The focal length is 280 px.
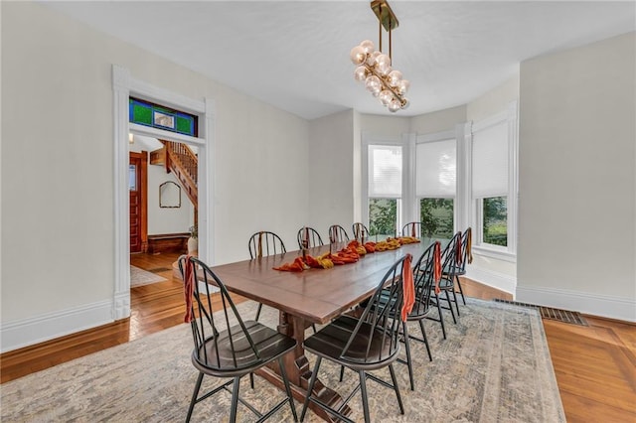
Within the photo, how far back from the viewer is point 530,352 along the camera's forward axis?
2.20 meters

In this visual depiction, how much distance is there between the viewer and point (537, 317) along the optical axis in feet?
9.45

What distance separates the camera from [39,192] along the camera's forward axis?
93.8 inches

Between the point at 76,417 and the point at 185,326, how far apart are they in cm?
116

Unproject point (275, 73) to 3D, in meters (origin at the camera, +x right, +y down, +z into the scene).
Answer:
(-0.53, -1.73, 3.51)

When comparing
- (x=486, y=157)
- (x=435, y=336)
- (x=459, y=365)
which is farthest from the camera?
(x=486, y=157)

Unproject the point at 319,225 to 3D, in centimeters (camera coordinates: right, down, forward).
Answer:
(3, 26, 512)

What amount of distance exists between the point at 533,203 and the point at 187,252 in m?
7.21

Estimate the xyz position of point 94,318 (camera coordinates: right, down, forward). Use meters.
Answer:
(-2.14, 1.02, 2.68)

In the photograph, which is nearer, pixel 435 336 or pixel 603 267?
pixel 435 336

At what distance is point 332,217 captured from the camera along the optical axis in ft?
16.3

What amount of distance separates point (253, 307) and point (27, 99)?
2.79 m

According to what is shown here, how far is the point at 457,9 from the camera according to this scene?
2.34 m

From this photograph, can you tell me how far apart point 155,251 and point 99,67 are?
5.61 m

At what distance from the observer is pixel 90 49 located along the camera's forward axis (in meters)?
2.63

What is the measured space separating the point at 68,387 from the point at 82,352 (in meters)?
0.50

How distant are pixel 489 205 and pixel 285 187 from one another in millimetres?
3248

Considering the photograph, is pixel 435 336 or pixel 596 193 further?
pixel 596 193

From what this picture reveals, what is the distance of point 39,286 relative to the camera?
7.84 ft

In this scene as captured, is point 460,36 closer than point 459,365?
No

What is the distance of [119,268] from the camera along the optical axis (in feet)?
9.33

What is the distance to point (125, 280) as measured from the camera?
2.89m

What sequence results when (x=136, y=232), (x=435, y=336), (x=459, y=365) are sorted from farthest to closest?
1. (x=136, y=232)
2. (x=435, y=336)
3. (x=459, y=365)
